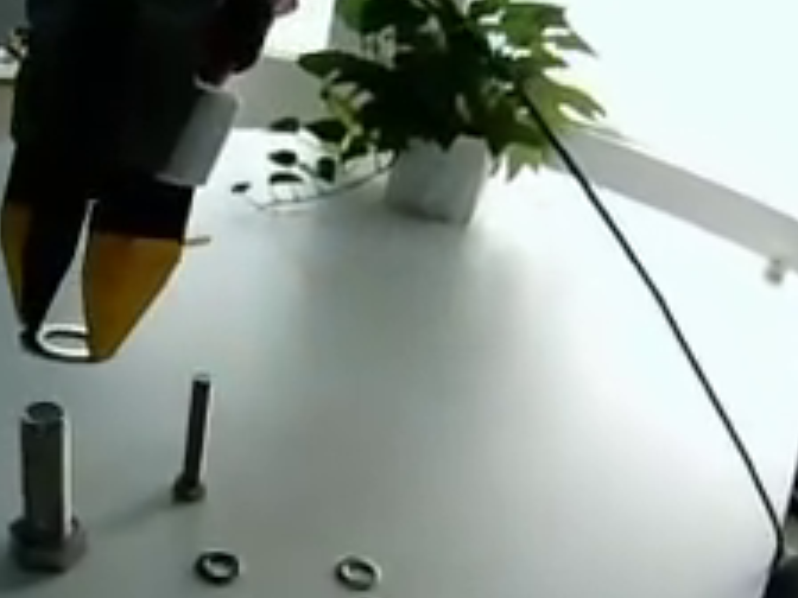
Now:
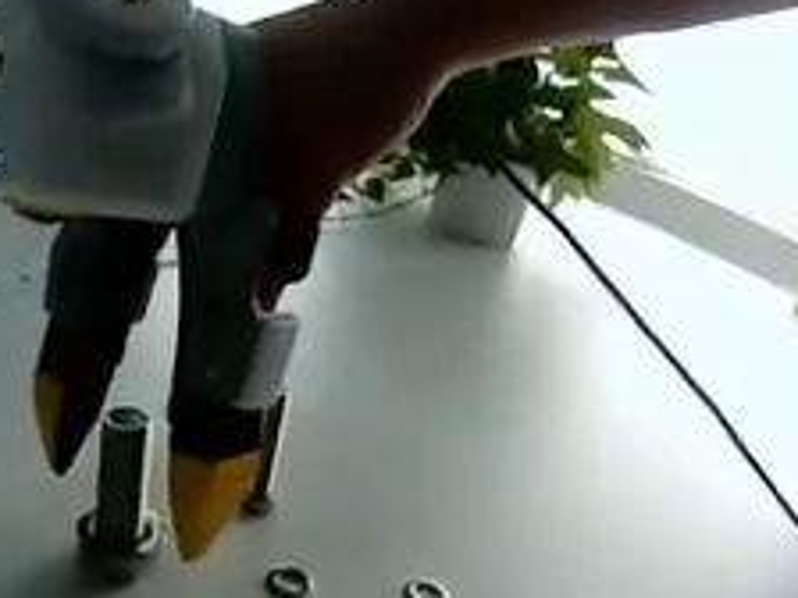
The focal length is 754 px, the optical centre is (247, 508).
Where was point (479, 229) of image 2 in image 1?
[435, 204]
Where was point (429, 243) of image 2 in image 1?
[384, 221]
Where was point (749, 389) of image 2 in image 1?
[714, 352]
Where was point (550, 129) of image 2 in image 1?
[503, 101]
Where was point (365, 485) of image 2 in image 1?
[302, 467]
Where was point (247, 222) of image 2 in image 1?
moved
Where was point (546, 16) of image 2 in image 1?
moved
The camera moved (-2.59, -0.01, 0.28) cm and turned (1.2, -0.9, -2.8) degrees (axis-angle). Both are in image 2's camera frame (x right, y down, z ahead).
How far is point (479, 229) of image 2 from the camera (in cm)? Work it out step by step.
Same point in image 1: (435, 204)
Lens distortion: too large to triangulate
Estimated depth ≈ 96.6 cm
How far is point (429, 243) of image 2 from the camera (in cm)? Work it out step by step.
Same point in image 1: (384, 221)
Lens distortion: too large to triangulate
Estimated depth ≈ 92.9 cm
